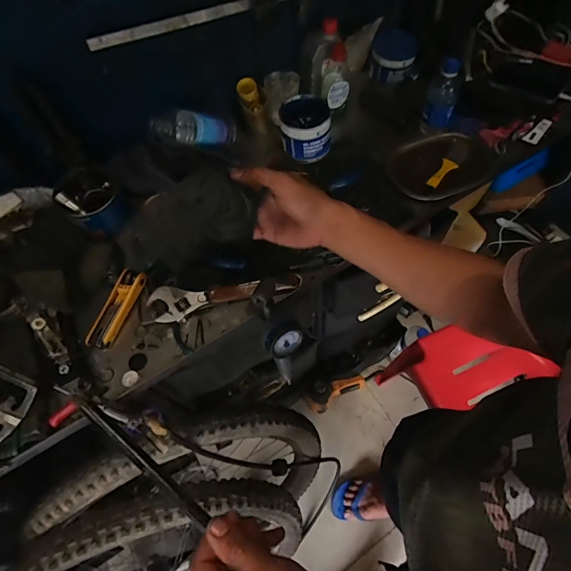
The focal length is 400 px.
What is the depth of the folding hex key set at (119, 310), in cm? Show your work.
Edge pixels: (137, 273), (96, 348)
True size ≈ 13.8 cm
Size in the image = √((137 - 96)² + (348 - 273)²) = 85 px
Depth = focal length · true size / size in the image = 400 · 13.8 / 85 = 64.9 cm
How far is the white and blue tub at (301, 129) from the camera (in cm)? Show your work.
Edge pixels: (304, 94), (304, 164)
True size ≈ 14.1 cm
Size in the image = 164 - 94 = 70 px
Depth = focal length · true size / size in the image = 400 · 14.1 / 70 = 80.6 cm
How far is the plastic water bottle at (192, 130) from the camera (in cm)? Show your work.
Edge pixels: (151, 120), (235, 138)
True size ≈ 16.3 cm
Size in the image = √((235 - 151)² + (138 - 120)²) = 86 px
Depth = focal length · true size / size in the image = 400 · 16.3 / 86 = 75.8 cm
